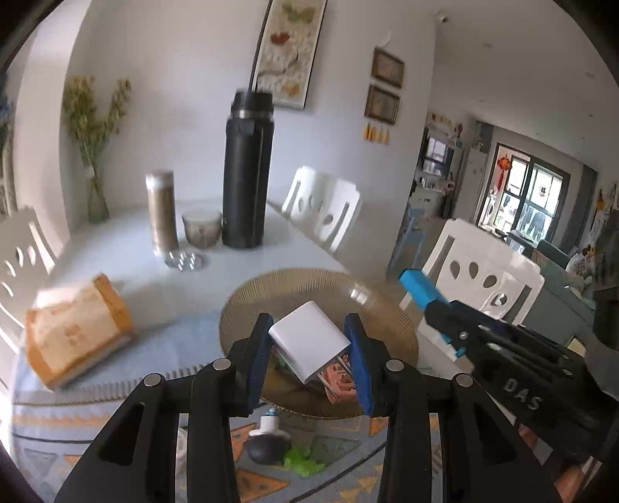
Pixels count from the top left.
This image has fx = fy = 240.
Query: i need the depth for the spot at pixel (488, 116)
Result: 307.9cm
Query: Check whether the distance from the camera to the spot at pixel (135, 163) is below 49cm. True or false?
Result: false
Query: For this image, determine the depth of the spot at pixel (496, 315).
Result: 48.6cm
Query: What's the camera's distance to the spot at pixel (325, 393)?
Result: 25.8cm
